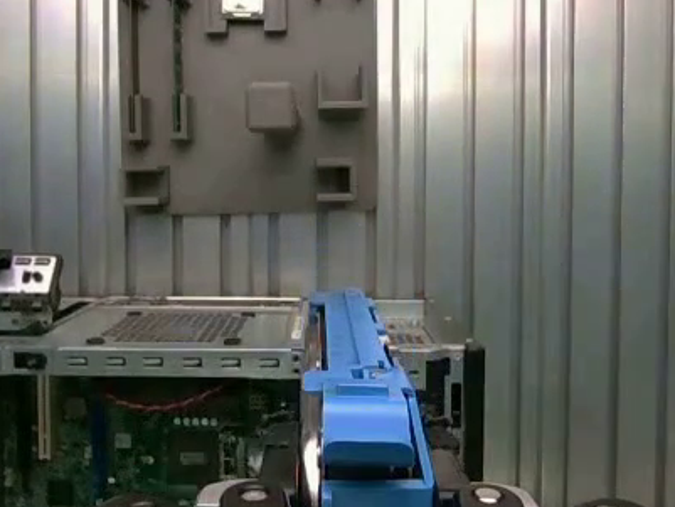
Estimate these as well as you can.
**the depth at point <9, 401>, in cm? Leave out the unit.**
53.5

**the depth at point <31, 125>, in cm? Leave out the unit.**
53.1

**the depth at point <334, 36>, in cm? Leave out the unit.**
52.3

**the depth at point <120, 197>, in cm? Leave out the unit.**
49.7

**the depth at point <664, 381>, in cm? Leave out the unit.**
56.4

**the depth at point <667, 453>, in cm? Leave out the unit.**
57.1

